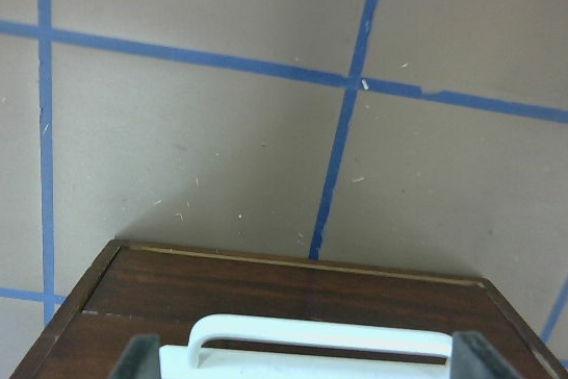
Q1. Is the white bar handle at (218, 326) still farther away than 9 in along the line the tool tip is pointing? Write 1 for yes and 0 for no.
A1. 0

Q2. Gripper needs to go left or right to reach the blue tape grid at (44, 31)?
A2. Left

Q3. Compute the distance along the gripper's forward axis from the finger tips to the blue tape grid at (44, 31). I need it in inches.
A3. Roughly 10.7 in

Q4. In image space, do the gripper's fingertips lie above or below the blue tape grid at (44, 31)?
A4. Below

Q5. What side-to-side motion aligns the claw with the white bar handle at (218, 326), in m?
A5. Left by 0.045 m

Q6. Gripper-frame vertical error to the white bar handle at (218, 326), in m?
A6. Down by 0.052 m

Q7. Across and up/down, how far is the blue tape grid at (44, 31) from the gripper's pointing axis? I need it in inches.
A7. Left by 8.1 in, then up by 5.6 in

